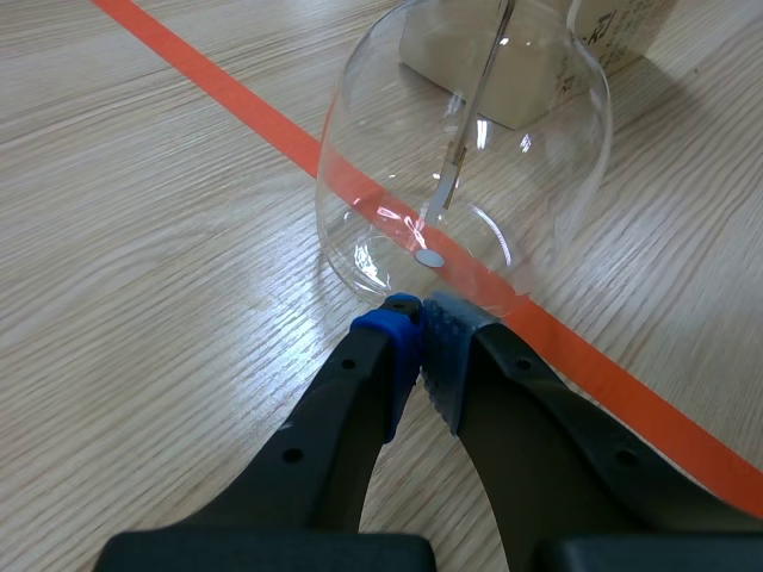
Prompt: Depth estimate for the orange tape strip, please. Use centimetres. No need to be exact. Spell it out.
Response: Sixteen centimetres.

